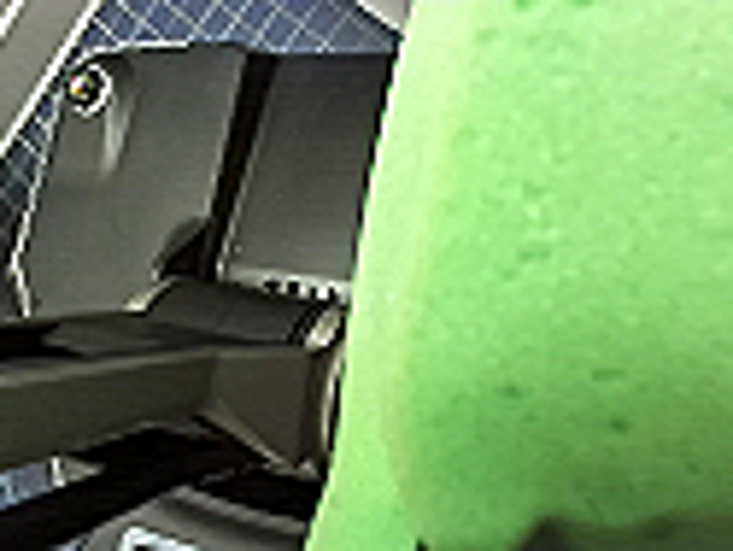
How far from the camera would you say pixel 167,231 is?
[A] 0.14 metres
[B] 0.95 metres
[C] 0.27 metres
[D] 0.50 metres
D
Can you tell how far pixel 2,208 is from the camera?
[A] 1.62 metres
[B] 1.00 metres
B
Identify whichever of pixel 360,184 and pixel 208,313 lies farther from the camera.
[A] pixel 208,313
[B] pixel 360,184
B
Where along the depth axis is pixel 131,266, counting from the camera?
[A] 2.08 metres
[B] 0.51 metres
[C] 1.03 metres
B
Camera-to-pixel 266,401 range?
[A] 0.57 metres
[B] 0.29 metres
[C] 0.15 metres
B
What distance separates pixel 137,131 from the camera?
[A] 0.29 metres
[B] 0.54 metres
B
